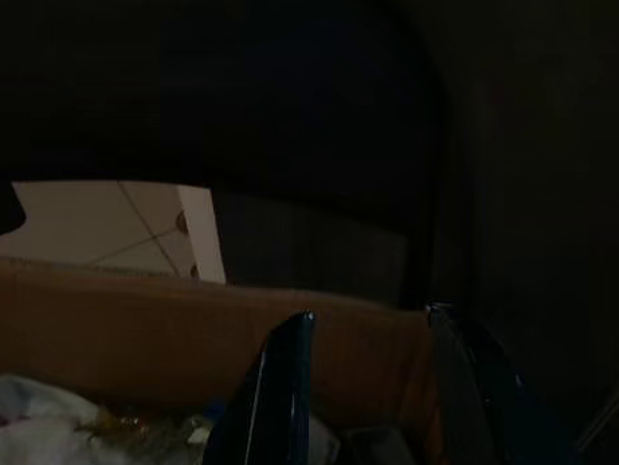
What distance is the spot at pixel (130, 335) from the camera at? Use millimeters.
377 mm

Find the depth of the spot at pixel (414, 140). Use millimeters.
386 mm

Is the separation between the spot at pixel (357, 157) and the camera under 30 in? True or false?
true

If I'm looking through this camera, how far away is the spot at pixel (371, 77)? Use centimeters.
37.8 cm

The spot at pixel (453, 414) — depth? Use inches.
3.4 in

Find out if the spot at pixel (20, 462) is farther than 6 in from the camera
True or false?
true

